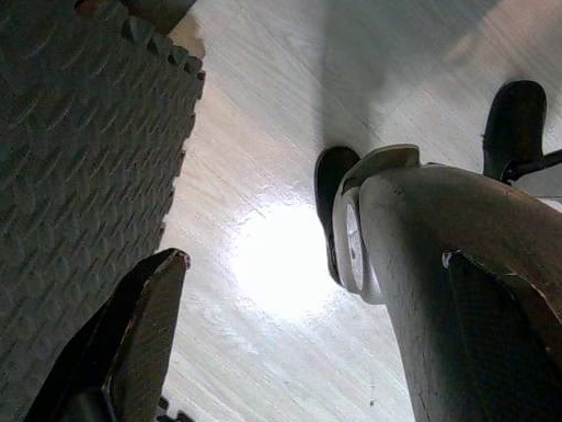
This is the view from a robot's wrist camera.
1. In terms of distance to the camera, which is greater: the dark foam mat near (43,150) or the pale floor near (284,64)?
the pale floor
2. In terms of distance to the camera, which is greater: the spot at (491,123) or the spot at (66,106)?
the spot at (491,123)
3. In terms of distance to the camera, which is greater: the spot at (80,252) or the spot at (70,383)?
the spot at (80,252)
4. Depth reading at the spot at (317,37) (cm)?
around 55.3 cm
